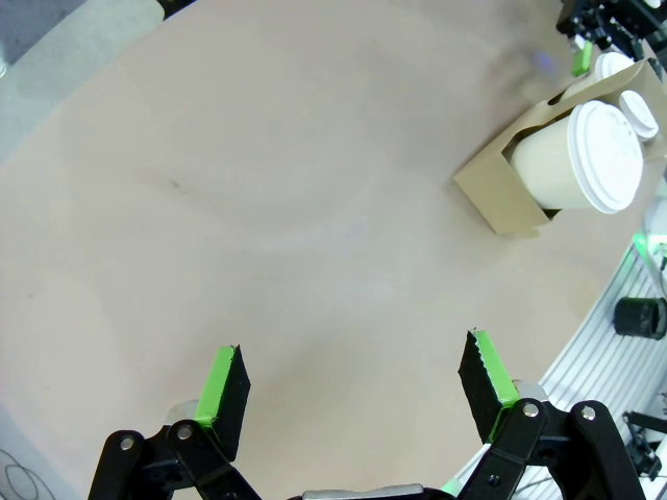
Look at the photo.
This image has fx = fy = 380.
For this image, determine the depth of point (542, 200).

about 289 mm

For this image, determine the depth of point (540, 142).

about 270 mm

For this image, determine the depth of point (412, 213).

about 379 mm

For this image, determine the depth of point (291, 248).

about 356 mm

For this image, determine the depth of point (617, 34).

about 278 mm

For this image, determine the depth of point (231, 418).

about 110 mm

